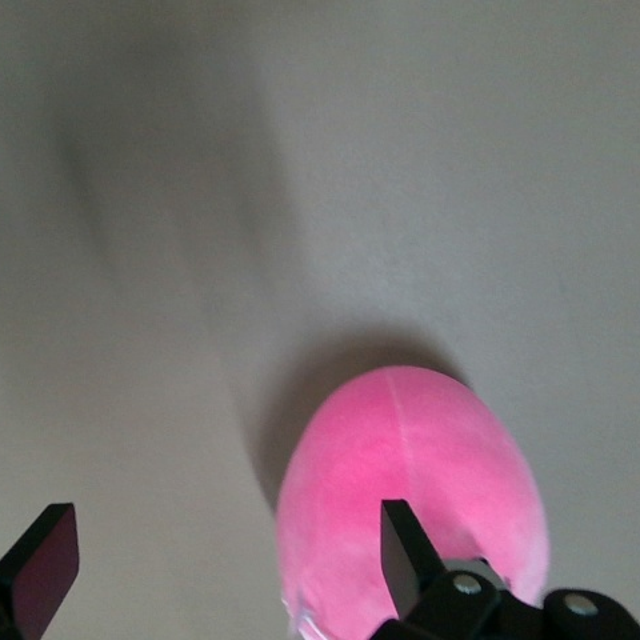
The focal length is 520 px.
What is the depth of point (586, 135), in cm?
30.9
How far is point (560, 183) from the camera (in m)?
0.316
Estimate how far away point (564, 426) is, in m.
0.353
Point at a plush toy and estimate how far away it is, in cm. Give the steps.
Location: (403, 432)
Edges: (277, 525), (528, 469)
Apparent span = √((528 - 277)² + (525 - 469)²) = 257 px
True span ≈ 14.3 cm
Distance from the camera = focal length × true span / apparent span = 520 × 14.3 / 257 = 28.9 cm
